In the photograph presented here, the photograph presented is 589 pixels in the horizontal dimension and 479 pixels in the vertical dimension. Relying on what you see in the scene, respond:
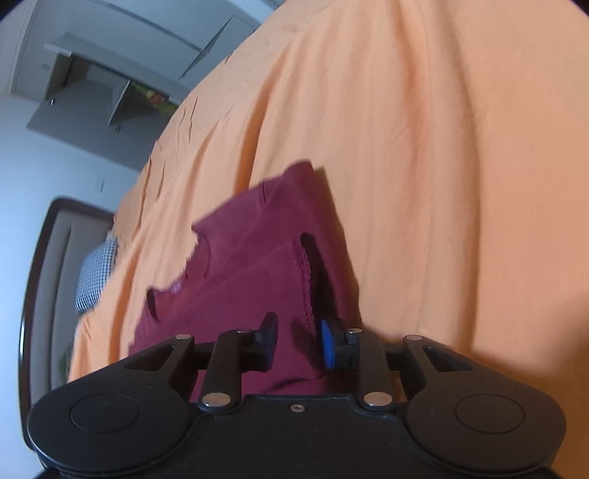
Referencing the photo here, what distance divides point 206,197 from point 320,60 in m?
0.195

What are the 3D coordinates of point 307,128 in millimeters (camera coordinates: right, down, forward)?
(4, -103, 209)

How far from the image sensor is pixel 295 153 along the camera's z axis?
215mm

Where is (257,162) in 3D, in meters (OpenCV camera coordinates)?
(-0.043, -0.087, 0.249)

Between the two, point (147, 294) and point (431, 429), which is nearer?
point (431, 429)

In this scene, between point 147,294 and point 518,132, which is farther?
point 147,294

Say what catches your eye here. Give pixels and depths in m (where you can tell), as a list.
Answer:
- checkered pillow (94, 276): 1.297 m
- dark headboard (37, 280)
- orange sheet (442, 184): 0.124 m

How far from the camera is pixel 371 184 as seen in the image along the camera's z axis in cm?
15.7

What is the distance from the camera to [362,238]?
0.155 meters

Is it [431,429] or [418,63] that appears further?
[418,63]

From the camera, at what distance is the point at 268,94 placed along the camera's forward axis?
25.8 cm

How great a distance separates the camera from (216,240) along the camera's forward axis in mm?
263

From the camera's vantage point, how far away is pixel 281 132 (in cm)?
23.3

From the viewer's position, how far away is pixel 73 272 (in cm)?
142.1

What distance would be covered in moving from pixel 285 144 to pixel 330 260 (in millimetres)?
126

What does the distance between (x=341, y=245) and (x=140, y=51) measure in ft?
8.615

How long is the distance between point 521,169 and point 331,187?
11.9cm

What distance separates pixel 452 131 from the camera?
12.3 cm
